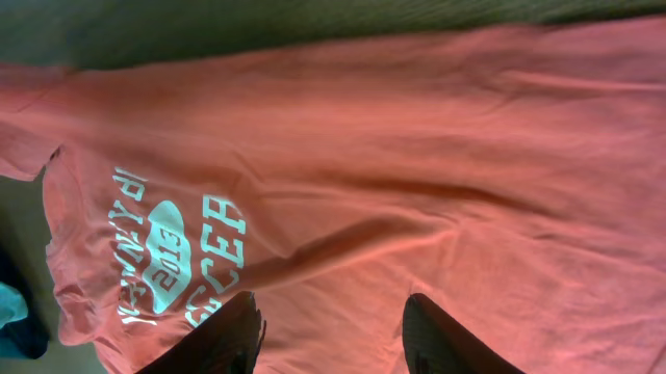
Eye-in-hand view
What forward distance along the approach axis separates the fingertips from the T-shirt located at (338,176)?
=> 170mm
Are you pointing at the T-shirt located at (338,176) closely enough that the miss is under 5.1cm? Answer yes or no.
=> Yes
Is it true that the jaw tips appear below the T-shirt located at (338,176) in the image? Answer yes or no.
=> Yes
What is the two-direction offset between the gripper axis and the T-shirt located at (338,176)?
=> Right: 6mm and down: 31mm
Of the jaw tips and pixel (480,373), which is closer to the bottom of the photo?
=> Pixel (480,373)
